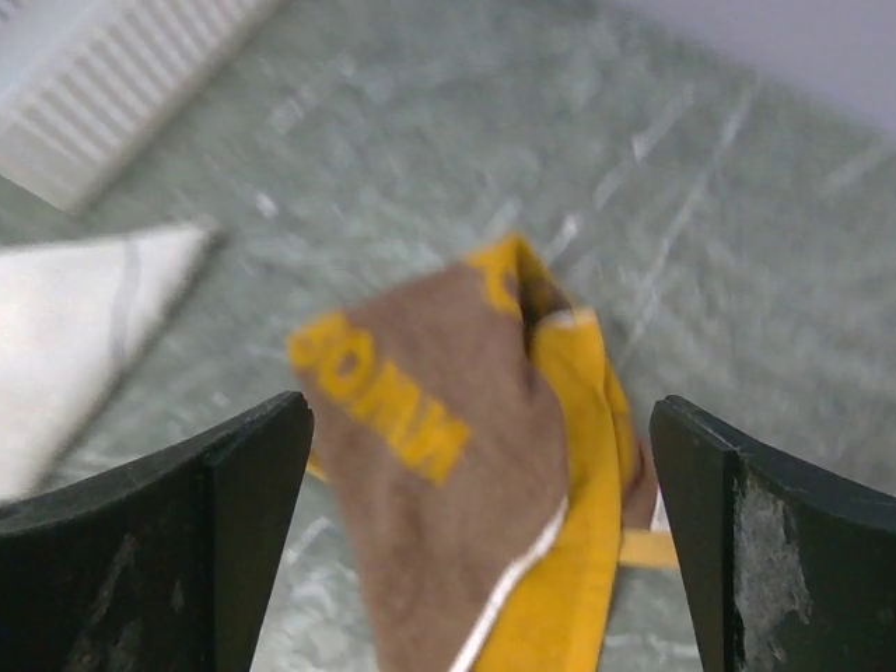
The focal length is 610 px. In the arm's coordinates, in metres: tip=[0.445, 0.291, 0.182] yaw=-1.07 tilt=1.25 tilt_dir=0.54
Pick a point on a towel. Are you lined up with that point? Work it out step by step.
Towel: pixel (480, 458)
Spot straight below the gripper: (532, 489)
Gap right in the image ≈ -0.025 m
Gap up in the image ≈ 0.015 m
Image right, in the arm's axes = (cos(yaw), sin(yaw)) = (cos(-1.07), sin(-1.07)) = (0.480, -0.877)
Image up, in the arm's axes = (-sin(yaw), cos(yaw)) = (0.877, 0.480)
Move = gap right × image right + gap up × image up = -0.025 × (0.480, -0.877) + 0.015 × (0.877, 0.480) = (0.001, 0.029) m
Target = tip + move = (0.445, 0.291) + (0.001, 0.029) = (0.446, 0.320) m
Distance to move = √(0.001² + 0.029²) = 0.029 m
Lined up (within 0.02 m)? 0.029 ≥ 0.02, so no
